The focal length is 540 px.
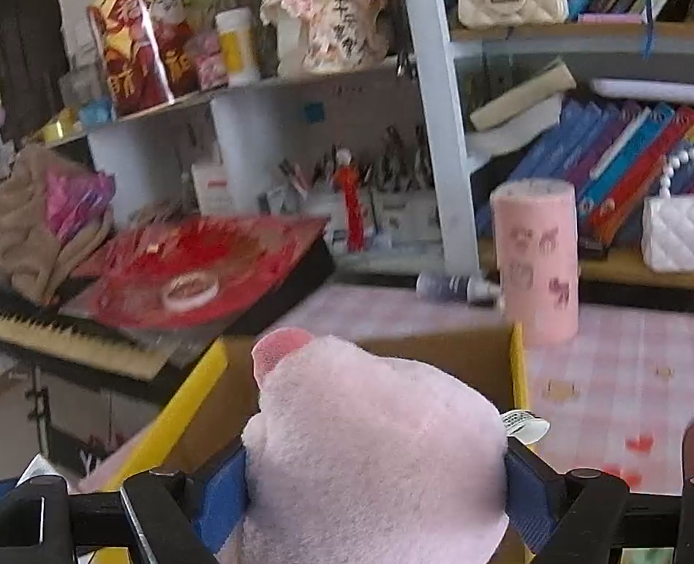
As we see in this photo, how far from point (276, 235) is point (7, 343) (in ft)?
1.77

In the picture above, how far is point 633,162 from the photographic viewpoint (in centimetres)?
59.7

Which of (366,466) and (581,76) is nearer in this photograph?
(366,466)

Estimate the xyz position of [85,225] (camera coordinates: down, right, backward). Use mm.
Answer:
(-124, -549, -1053)

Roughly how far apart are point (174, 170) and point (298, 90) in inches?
16.23

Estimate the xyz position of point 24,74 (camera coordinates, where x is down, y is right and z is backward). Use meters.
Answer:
(-0.713, -1.092, -1.519)

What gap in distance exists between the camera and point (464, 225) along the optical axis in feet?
2.21

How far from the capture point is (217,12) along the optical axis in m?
0.93

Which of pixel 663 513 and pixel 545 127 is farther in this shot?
pixel 545 127

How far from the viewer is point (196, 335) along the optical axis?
2.061ft

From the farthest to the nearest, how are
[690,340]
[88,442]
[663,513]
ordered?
[88,442]
[690,340]
[663,513]

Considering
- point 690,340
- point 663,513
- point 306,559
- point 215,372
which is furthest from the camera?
point 690,340

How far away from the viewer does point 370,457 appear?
10.9cm

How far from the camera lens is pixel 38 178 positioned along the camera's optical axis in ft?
3.54

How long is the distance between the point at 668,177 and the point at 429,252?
15.49 inches

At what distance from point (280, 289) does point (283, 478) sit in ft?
2.02

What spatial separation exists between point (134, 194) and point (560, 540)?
1.23 metres

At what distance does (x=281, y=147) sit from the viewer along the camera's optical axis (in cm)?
101.1

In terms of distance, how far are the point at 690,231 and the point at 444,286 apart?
1.020ft

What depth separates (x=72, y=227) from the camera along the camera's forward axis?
41.37 inches

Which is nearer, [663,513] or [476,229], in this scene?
[663,513]

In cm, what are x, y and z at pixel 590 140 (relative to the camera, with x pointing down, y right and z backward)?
(-18.1, 30.2, -62.0)

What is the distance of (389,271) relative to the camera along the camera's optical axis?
0.81 m
